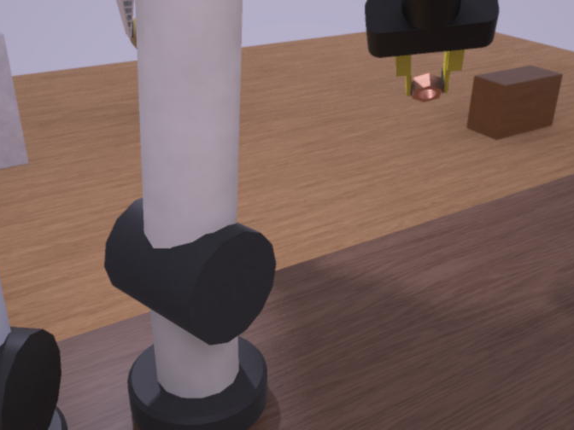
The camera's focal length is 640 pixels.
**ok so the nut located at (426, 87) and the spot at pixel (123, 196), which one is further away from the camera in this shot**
The spot at pixel (123, 196) is more distant.

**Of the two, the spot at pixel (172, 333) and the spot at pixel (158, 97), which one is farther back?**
the spot at pixel (172, 333)

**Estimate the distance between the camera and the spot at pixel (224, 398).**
Somewhere near 0.556 metres.

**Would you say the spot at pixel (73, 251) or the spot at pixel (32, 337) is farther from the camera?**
Probably the spot at pixel (73, 251).

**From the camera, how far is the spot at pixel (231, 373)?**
Roughly 0.567 metres from the viewpoint.

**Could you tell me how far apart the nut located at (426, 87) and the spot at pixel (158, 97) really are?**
I'd say 0.391 metres.

